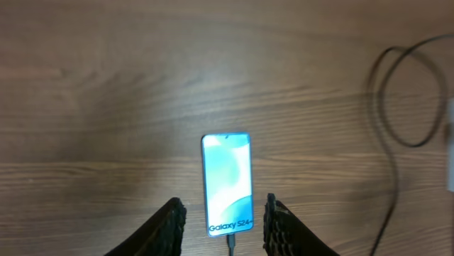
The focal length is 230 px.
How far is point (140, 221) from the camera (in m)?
0.334
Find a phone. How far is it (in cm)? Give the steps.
Pixel: (225, 146)
Endpoints: (225, 134), (231, 232)
Span in the image = sqrt((231 - 225)^2 + (232 - 134)^2) = 98 px
Actual span: about 15.6 cm
Depth = focal length * actual span / span in the image = 230 * 15.6 / 98 = 36.6 cm
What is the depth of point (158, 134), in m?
0.335
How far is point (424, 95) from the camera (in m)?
0.474
